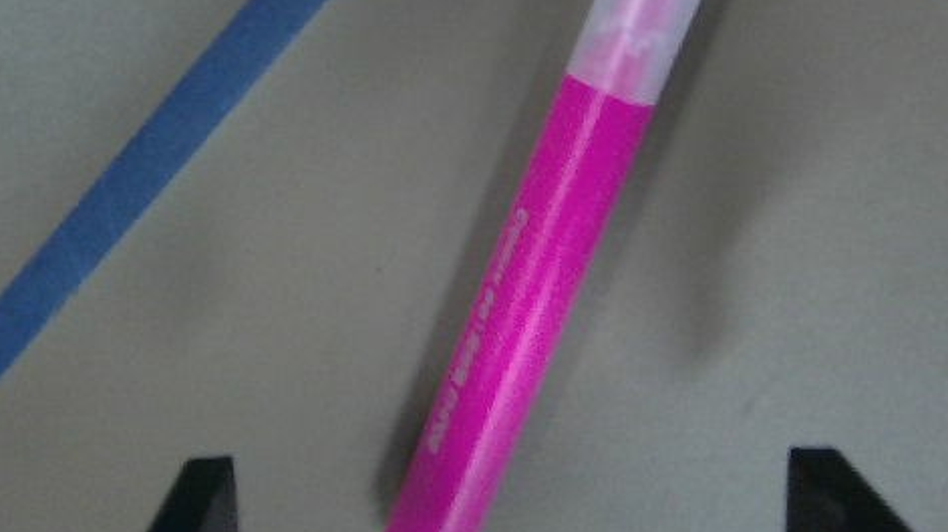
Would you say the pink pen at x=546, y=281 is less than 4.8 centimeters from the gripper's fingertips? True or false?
True.
